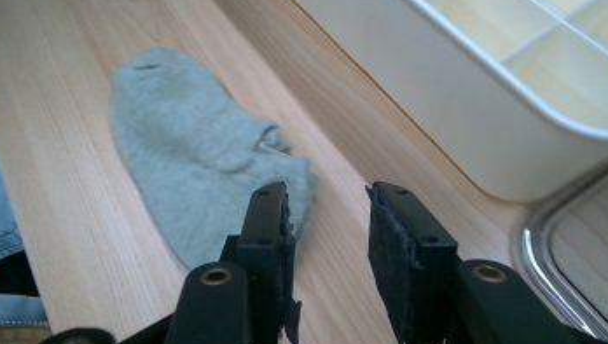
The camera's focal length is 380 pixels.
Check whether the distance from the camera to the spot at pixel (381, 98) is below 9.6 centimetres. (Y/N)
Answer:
N
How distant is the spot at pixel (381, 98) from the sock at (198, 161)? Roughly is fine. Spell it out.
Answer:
Eleven centimetres
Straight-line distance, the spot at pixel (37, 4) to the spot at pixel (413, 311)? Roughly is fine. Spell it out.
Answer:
Thirty-five centimetres
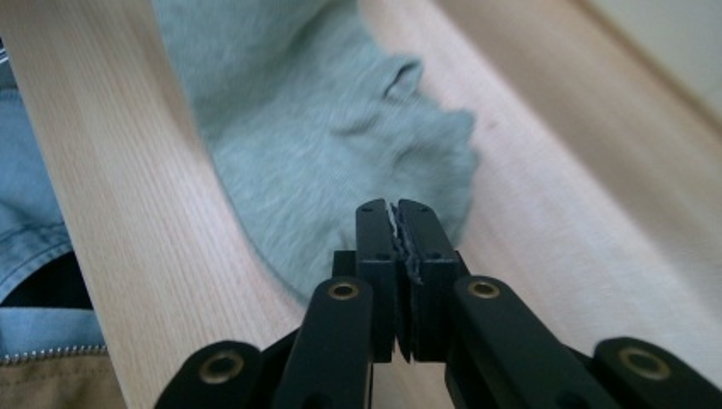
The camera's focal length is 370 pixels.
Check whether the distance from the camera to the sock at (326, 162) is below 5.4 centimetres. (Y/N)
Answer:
N
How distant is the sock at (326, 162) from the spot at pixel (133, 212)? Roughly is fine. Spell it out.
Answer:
Eight centimetres
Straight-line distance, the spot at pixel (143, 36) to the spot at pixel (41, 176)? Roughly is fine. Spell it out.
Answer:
Twelve centimetres
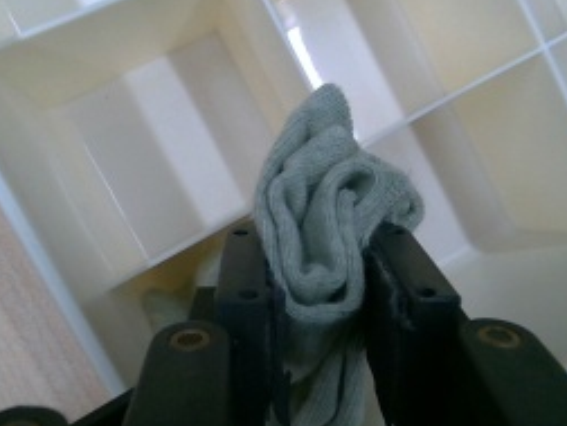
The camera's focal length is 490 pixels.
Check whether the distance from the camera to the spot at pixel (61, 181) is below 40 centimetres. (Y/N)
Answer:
Y
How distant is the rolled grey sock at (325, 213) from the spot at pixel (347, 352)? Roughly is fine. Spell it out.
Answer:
Three centimetres
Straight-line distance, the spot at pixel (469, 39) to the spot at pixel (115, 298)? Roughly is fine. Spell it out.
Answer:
Fourteen centimetres
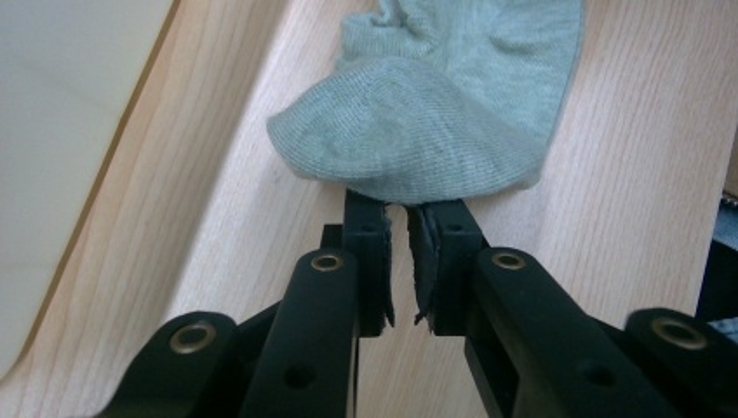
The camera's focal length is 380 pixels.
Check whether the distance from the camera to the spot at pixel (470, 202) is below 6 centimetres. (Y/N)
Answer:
N
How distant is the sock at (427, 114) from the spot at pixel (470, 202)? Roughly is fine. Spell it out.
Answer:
Five centimetres
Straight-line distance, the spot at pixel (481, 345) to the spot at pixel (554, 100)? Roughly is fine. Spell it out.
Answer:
Ten centimetres
